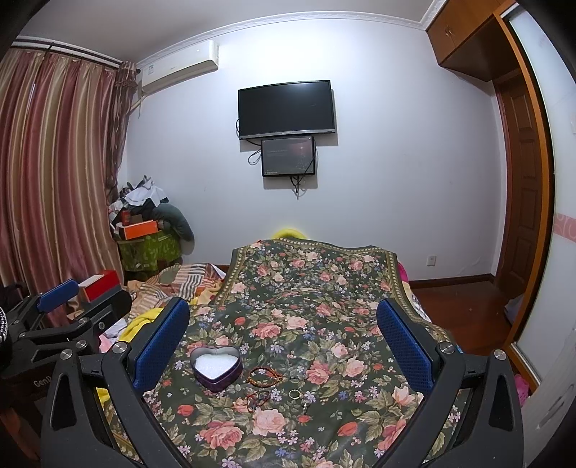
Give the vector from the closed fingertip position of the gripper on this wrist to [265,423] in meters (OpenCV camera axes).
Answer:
(-0.024, 0.243, 0.121)

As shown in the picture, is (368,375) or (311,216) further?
(311,216)

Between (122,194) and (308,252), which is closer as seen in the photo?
(308,252)

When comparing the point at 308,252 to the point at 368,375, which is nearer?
the point at 368,375

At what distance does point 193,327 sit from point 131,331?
0.828 ft

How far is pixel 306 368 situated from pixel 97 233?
6.301 feet

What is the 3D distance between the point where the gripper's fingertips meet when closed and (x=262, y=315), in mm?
418

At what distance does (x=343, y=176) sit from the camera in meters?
1.571

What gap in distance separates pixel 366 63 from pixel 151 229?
2173mm

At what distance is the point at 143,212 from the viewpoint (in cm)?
150.3

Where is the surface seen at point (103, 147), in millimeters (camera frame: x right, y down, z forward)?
(-1676, -858, 1470)

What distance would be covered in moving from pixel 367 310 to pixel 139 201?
67.80 inches

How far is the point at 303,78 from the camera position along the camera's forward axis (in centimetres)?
142.2

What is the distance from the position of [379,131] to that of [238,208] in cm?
127.9

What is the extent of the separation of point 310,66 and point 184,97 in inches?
45.25

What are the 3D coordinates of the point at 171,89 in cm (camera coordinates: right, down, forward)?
(-106.0, -144.5, 160.5)

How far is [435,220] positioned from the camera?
151.0 centimetres

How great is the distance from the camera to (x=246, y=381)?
0.339 metres

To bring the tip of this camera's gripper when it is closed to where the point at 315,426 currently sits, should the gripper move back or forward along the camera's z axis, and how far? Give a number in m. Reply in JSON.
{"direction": "forward", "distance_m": 0.108}

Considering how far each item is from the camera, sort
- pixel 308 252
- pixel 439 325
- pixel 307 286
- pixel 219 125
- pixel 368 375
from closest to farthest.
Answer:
pixel 368 375 → pixel 307 286 → pixel 308 252 → pixel 439 325 → pixel 219 125

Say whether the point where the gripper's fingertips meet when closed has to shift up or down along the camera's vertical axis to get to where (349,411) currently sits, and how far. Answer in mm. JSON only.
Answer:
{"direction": "down", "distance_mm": 214}

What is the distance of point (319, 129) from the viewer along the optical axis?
144.9cm

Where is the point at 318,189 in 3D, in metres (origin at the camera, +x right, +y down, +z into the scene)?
(0.284, -0.368, 1.630)

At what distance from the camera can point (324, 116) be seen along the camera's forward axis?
4.656 feet

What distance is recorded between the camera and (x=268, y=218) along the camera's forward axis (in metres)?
1.755

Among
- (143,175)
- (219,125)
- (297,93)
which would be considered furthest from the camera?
(143,175)

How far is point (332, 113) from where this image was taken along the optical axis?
4.612 feet
